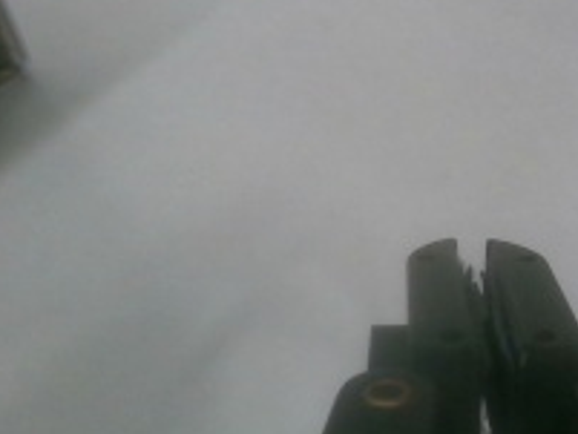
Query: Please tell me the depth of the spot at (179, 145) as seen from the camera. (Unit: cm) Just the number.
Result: 19.3
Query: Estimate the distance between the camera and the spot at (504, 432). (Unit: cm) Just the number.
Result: 7.4
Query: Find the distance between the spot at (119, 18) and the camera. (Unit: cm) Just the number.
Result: 21.1
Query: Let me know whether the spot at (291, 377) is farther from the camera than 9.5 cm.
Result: Yep
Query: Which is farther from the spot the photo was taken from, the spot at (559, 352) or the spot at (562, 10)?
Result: spot at (562, 10)
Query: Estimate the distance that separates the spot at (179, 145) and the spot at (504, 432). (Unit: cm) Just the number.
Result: 14.1
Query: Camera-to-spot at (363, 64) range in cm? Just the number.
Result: 21.6
